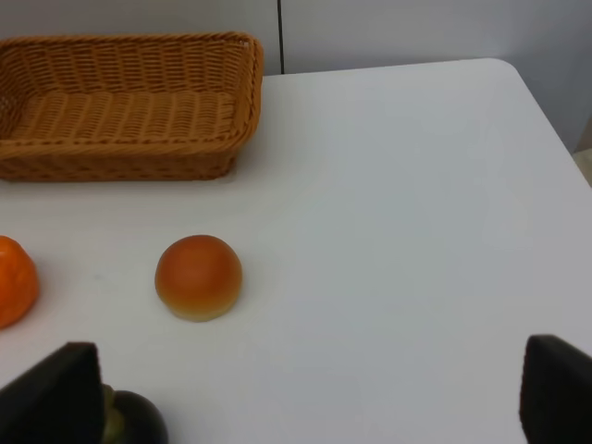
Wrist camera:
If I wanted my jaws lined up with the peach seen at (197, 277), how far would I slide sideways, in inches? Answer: 3 left
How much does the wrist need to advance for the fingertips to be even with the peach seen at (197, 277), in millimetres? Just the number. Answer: 267
